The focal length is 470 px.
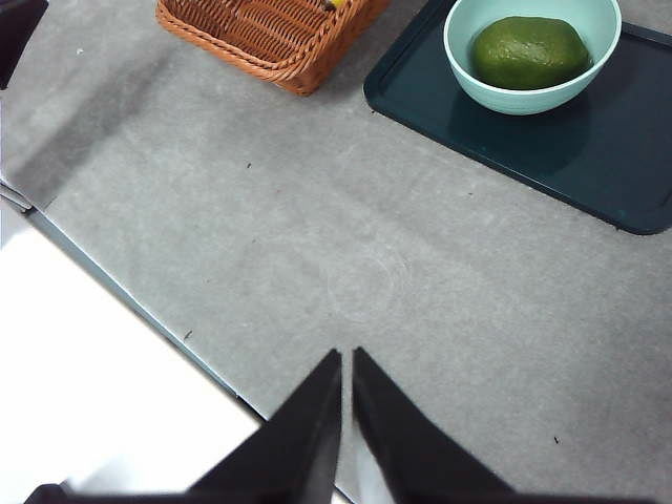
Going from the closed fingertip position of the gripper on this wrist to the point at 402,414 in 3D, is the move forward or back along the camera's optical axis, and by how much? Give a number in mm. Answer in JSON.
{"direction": "back", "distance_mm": 36}

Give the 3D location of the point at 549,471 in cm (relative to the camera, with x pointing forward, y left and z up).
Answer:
(28.5, -12.3, -13.3)

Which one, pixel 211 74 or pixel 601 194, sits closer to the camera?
pixel 601 194

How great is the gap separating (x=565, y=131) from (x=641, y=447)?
0.224m

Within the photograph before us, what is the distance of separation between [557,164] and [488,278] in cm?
10.3

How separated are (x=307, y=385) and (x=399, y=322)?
0.247 metres

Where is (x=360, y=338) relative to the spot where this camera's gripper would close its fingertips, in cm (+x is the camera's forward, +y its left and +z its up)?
(22.0, -1.1, -3.4)

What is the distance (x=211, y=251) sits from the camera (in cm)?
40.4

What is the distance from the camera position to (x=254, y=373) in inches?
13.90

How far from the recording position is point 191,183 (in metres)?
0.438

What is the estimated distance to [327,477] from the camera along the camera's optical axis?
3.73 inches

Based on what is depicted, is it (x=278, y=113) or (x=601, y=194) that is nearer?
(x=601, y=194)

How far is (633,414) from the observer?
28.6cm

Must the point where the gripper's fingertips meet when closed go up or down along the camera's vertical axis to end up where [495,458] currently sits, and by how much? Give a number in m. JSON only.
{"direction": "down", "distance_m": 0.099}

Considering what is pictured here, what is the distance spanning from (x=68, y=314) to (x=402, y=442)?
1.378 feet

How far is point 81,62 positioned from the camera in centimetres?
54.6

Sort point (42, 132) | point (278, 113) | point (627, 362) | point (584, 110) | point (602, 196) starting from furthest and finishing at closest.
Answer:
point (42, 132), point (278, 113), point (584, 110), point (602, 196), point (627, 362)

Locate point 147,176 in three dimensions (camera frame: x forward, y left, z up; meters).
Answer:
(0.455, 0.188, 0.070)

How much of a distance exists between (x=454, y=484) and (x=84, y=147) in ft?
1.733

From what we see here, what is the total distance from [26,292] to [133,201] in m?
0.127

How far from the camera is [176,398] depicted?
1.183 ft

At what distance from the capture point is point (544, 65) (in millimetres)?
340

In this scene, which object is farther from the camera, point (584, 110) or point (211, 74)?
point (211, 74)

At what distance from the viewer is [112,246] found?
1.418 feet

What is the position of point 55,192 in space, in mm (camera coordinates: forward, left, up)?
(476, 289, 58)

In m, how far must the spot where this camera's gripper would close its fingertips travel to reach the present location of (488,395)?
0.218

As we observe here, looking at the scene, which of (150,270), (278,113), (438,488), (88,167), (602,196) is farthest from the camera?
(88,167)
